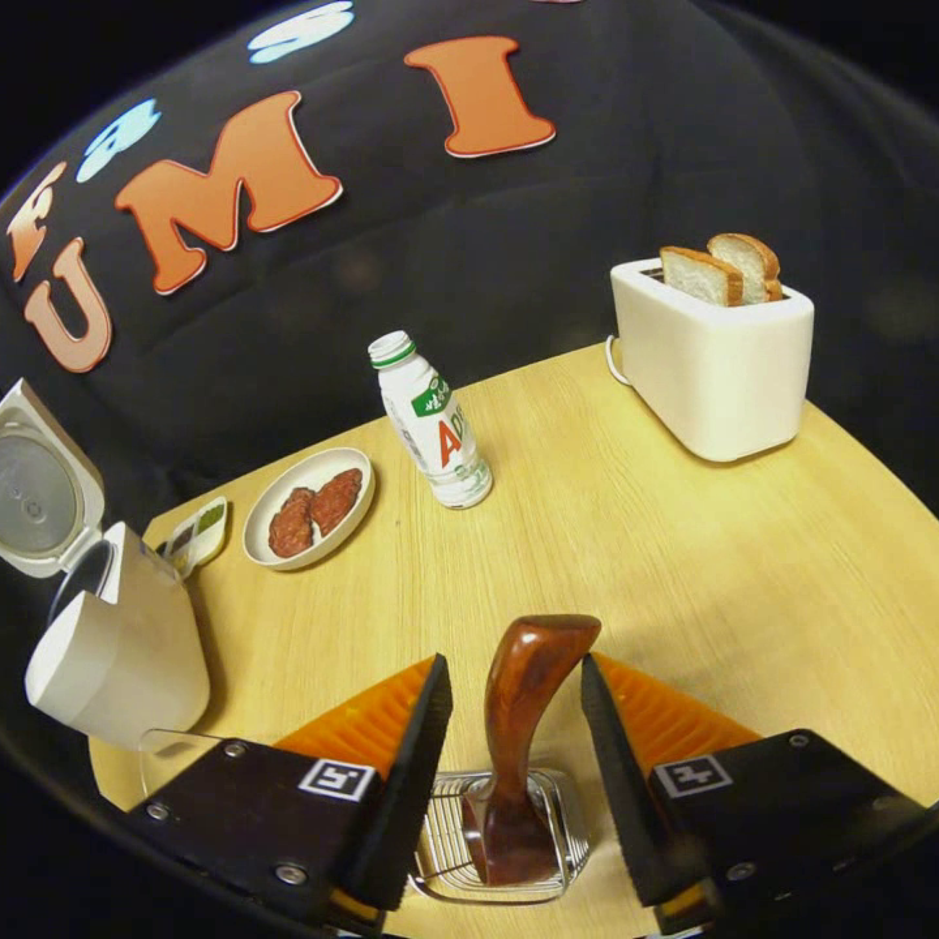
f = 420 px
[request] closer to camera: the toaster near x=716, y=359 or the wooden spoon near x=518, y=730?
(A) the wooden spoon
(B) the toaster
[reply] A
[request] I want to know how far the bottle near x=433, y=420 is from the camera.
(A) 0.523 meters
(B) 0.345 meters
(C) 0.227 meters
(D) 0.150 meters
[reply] B
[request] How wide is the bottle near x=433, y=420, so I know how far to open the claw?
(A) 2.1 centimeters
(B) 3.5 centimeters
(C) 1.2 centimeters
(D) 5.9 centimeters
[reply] D
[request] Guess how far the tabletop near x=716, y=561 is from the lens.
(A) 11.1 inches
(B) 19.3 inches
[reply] A
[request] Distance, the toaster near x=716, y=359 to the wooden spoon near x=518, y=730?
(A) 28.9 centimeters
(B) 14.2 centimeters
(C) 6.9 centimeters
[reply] A
